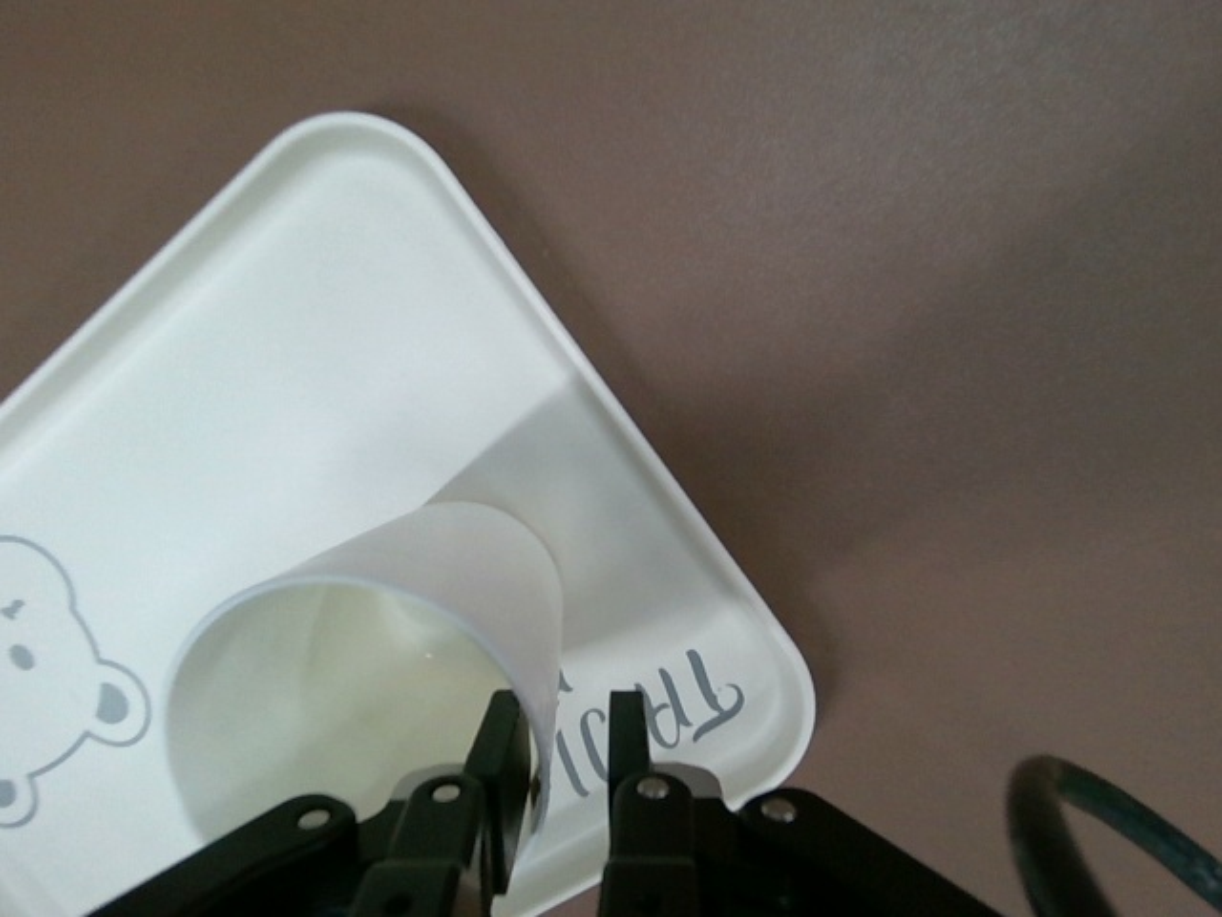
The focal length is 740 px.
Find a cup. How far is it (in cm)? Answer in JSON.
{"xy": [346, 677], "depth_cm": 18.2}
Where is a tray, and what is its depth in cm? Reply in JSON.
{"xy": [337, 358], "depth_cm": 21.2}
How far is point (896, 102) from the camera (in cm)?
18.0
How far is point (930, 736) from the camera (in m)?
0.213
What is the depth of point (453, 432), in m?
0.212
